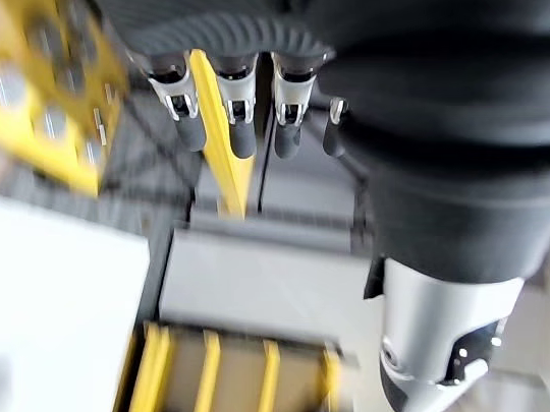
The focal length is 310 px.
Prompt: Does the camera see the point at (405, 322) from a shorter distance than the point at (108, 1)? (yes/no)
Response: no

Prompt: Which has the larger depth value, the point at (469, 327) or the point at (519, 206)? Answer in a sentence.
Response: For the point at (469, 327) versus the point at (519, 206), the deeper object is the point at (469, 327).

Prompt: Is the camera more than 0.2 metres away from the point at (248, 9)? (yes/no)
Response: no

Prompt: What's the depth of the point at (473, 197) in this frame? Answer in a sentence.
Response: The distance from the camera to the point at (473, 197) is 0.063 metres.

